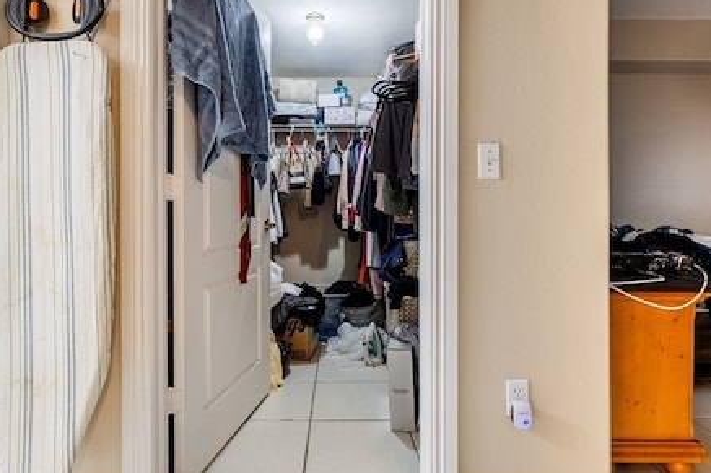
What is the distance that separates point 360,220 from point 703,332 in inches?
83.9

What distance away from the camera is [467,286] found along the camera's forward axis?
1490 mm

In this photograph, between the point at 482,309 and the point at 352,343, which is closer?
the point at 482,309

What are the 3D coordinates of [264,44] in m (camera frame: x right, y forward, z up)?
(-0.49, 2.37, 1.03)

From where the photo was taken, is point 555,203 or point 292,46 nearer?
point 555,203

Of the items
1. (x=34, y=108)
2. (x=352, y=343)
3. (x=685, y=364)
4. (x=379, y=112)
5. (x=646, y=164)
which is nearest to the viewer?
(x=34, y=108)

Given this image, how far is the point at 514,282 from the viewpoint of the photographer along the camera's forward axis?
150 cm

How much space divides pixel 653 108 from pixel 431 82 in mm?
3770

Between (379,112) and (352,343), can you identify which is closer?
(379,112)

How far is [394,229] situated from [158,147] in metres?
1.88

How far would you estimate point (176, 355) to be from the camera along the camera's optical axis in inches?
63.7

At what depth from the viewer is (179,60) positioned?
59.3 inches

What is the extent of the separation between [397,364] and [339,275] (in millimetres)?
2368

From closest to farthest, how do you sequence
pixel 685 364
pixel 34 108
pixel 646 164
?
pixel 34 108
pixel 685 364
pixel 646 164

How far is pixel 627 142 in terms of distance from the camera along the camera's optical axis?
167 inches

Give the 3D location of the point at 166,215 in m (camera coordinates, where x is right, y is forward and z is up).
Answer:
(-0.65, 1.54, 0.08)

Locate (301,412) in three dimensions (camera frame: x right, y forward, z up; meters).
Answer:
(-0.28, 2.35, -0.88)

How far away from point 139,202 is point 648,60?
410 centimetres

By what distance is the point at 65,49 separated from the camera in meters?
1.29

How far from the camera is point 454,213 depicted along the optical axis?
57.1 inches

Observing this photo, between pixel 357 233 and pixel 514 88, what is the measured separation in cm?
262

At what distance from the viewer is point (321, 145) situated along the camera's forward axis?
155 inches

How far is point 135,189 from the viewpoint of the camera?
4.62ft
